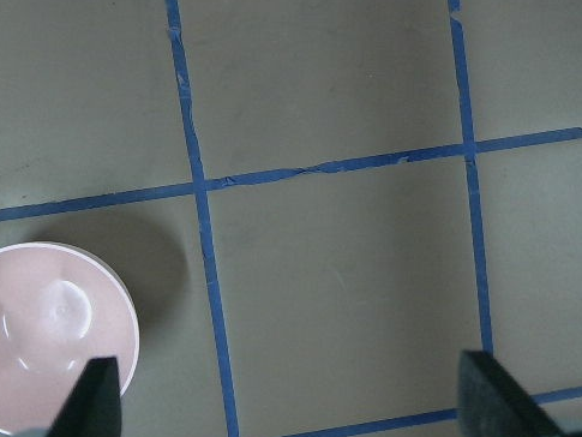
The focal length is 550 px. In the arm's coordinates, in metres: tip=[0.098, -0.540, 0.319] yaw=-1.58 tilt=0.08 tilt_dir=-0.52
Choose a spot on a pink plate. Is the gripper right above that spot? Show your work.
Pink plate: at (37, 309)
Going straight down, the gripper lands at: (245, 224)
Offset right in the image ~ -0.176 m
Offset up in the image ~ -0.069 m
Image right, in the arm's axes = (cos(yaw), sin(yaw)) = (cos(-1.58), sin(-1.58)) = (-0.009, -1.000)
Image up, in the arm's axes = (-sin(yaw), cos(yaw)) = (1.000, -0.009)
Move = offset right * image right + offset up * image up = -0.176 * (-0.009, -1.000) + (-0.069) * (1.000, -0.009) = (-0.067, 0.177) m
Target = tip + move = (0.098, -0.540) + (-0.067, 0.177) = (0.031, -0.363) m
Length of the move = sqrt((-0.067)**2 + 0.177**2) = 0.189 m
Lined up (within 0.02 m)? 0.189 >= 0.02, so no
